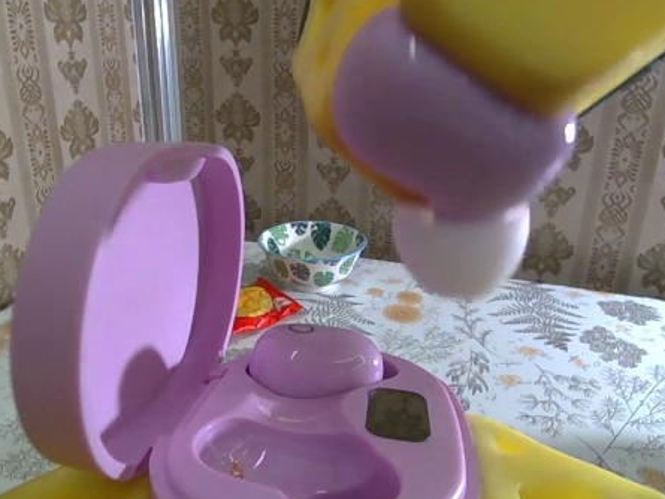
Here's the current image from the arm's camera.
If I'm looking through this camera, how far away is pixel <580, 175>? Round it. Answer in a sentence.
Pixel <580, 175> sits about 70 cm away.
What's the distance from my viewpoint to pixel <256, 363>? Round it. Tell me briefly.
Depth: 10 cm.
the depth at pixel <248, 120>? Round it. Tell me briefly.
80 cm from the camera.
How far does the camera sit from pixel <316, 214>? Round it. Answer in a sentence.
Pixel <316, 214> sits about 82 cm away.
